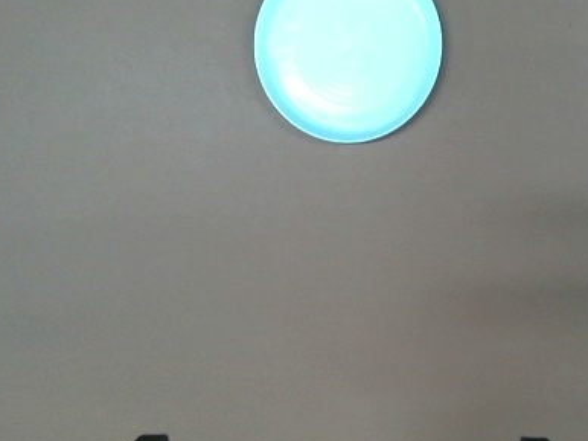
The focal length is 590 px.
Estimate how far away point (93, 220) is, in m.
0.640
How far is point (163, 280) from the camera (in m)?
0.648
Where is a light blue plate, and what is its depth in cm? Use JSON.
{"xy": [348, 31], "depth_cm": 58.6}
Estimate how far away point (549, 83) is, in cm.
59.1
